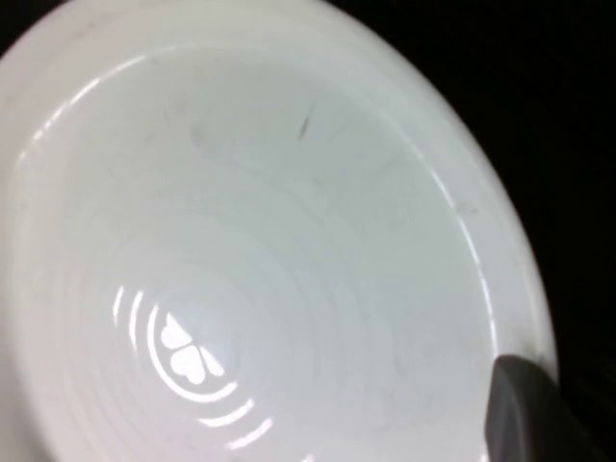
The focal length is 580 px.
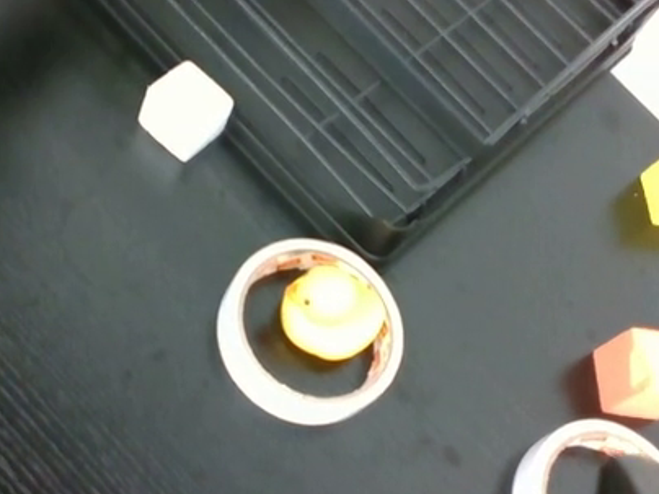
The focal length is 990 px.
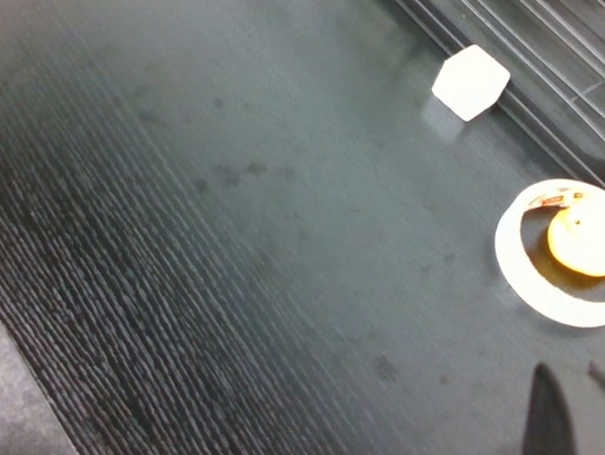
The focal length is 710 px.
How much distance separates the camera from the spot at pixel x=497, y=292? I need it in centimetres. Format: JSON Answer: {"result_cm": 42.9}
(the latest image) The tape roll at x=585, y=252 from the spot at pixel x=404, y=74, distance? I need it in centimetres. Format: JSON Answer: {"result_cm": 17.2}
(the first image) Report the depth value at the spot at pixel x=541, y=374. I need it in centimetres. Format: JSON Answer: {"result_cm": 10.4}
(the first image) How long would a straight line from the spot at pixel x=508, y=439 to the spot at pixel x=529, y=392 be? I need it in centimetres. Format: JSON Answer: {"result_cm": 1.1}
